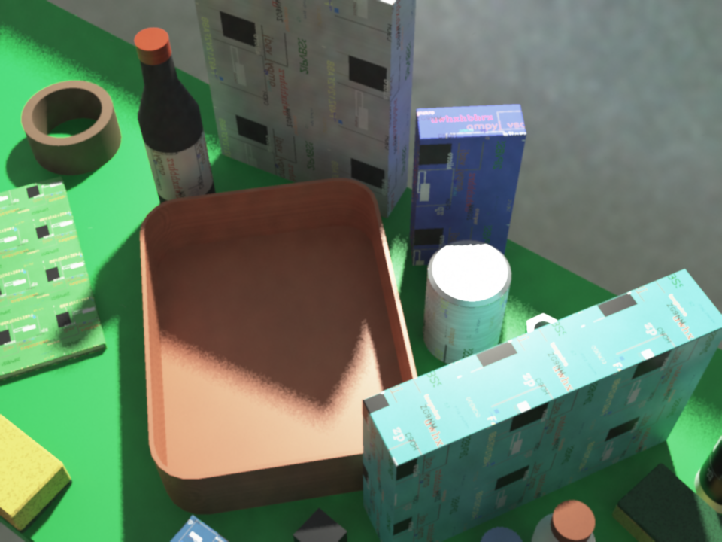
Q1. Depth to the bottle at (x=171, y=123), please. (in centimeters) Answer in JSON.
A1. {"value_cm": 92.9}

Q2. Find the depth of the can at (x=465, y=299). (in centimeters) Answer in JSON.
A2. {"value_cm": 85.8}

Q3. Distance of the box at (x=534, y=412) from the lens in centimeters? Answer in JSON.
A3. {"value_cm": 70.8}

Q4. Please report the distance between the lens and the spot at (x=91, y=296). (in centimeters) Answer in JSON.
A4. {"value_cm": 98.3}

Q5. how far between the bottle at (x=171, y=123) and the box at (x=534, y=412)
(in centimeters) Answer in JSON.
A5. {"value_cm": 44.5}

Q6. What is the depth value of the spot at (x=381, y=364) in centimeters? Answer in JSON.
A6. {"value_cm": 94.4}

